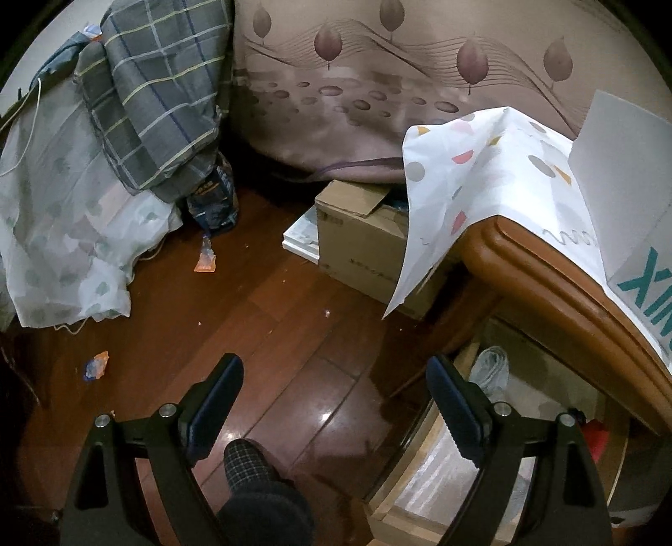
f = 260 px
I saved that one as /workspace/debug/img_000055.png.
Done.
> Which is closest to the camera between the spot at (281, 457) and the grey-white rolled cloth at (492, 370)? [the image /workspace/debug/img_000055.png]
The grey-white rolled cloth at (492, 370).
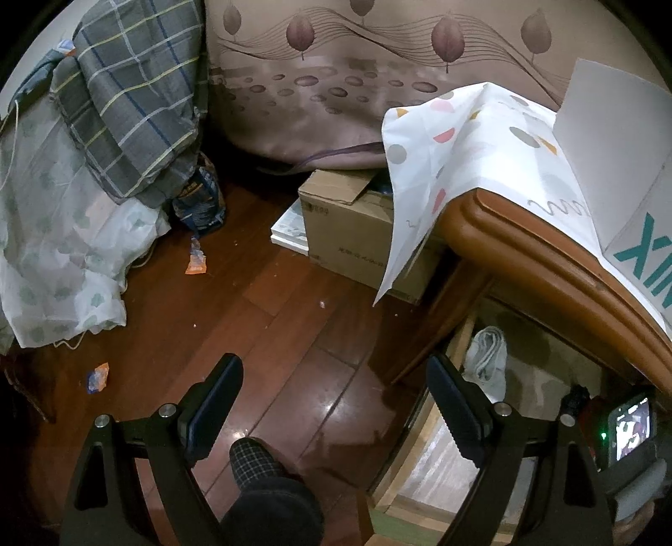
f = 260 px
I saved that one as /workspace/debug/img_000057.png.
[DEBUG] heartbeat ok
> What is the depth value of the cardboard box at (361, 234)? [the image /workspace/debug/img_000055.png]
49.5 cm.
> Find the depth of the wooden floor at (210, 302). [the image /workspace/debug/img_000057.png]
63.2 cm.
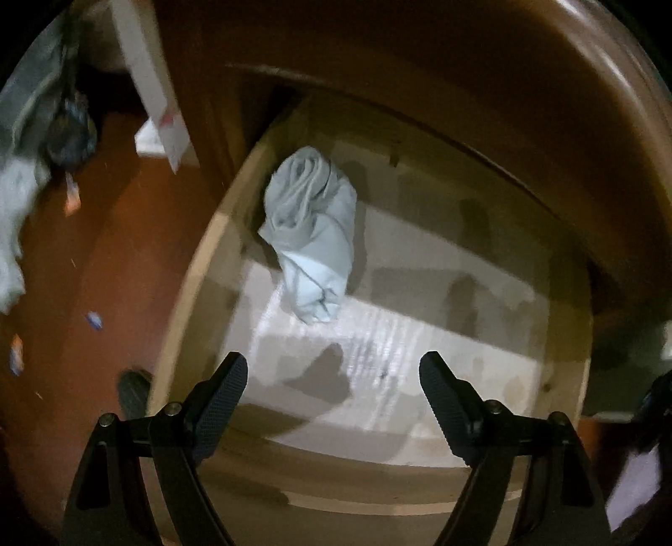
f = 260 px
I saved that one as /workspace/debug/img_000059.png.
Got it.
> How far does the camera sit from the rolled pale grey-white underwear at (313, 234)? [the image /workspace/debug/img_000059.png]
15.9 cm.
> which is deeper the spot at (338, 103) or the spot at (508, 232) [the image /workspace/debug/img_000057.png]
The spot at (338, 103).
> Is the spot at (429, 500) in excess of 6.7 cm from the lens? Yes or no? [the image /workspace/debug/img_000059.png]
Yes.
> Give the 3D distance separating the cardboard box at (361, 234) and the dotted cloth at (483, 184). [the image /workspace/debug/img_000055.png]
34.7 cm.
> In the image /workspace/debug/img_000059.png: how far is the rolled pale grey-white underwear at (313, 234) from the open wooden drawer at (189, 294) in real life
8.2 cm.
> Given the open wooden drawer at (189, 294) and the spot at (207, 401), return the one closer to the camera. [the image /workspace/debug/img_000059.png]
The spot at (207, 401).
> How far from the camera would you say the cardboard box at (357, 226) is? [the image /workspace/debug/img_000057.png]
48.6 cm.
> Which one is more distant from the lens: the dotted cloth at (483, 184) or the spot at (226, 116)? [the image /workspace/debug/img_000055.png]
The spot at (226, 116).
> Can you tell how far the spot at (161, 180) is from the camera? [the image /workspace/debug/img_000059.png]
45.7 cm.
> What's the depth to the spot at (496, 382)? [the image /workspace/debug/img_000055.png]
22.1 cm.
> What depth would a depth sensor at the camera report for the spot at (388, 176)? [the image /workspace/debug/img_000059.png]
23.7 cm.
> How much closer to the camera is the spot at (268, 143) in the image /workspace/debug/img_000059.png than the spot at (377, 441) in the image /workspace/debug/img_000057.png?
31.2 cm.
